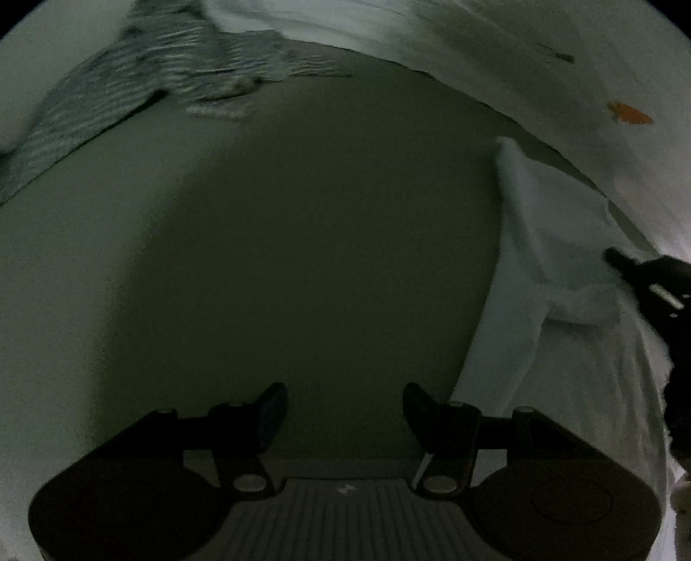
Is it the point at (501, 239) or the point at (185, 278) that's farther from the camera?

point at (501, 239)

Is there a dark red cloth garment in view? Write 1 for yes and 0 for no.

0

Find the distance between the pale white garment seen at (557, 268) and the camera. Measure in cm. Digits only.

26.8

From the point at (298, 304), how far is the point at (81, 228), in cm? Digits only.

21.8

